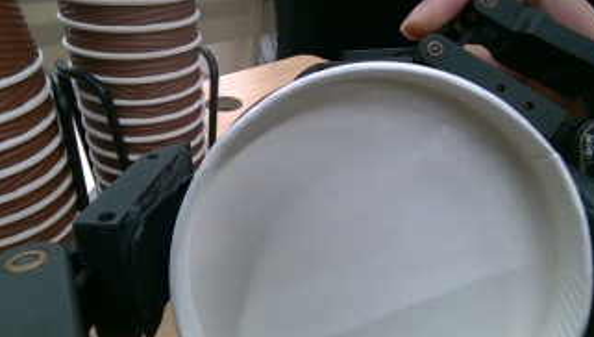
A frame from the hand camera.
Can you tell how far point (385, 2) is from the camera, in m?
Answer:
1.390 m
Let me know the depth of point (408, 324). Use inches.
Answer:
3.1 in
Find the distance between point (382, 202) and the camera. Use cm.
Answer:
8.0 cm
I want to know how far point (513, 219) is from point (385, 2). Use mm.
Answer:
1463 mm
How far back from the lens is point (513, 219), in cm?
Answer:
7.8 cm
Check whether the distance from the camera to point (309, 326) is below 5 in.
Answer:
Yes
